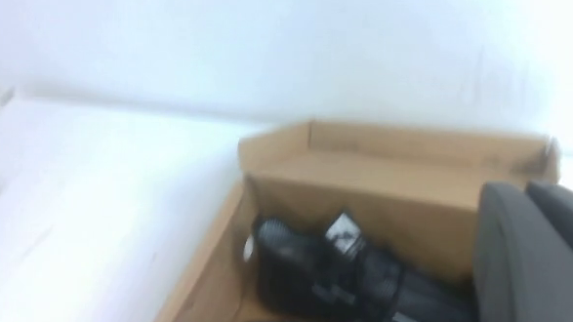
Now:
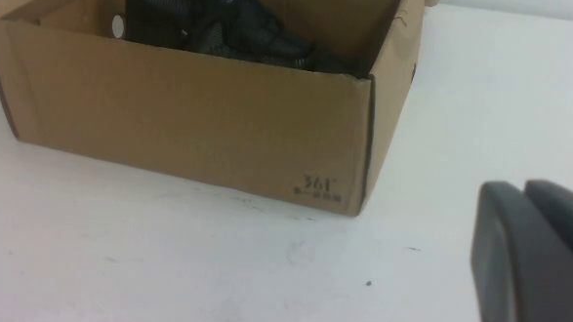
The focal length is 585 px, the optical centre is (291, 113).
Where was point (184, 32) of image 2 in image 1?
[315, 284]
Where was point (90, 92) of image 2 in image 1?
out of view
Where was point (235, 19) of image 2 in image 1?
[361, 274]
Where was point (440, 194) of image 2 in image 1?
out of view
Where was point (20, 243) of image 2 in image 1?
out of view
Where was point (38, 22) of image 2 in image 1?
[192, 305]
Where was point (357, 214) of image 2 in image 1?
out of view
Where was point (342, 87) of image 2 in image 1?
out of view
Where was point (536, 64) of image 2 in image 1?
out of view
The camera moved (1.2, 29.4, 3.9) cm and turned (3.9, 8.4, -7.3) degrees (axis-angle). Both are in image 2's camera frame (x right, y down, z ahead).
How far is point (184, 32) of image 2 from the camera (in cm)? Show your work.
Same point in image 1: (315, 284)
Lens distortion: small
With the camera's turn undone = (315, 284) rotated by (-3.9, -8.4, 7.3) degrees = (203, 326)
Shift in y = 326 - 32 = 294 px
Pixels from centre = 326 - 113 = 213 px
Depth = (focal length · move down - pixels from centre · move ahead) / shift = (585 · 29.4 - 213 · 3.9) / 294 = (17199 - 830.7) / 294 = 16368.3 / 294 = 55.7 cm
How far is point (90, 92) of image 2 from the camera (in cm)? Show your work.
Same point in image 1: out of view, so can't triangulate
Depth by eye ≈ 46.4 cm
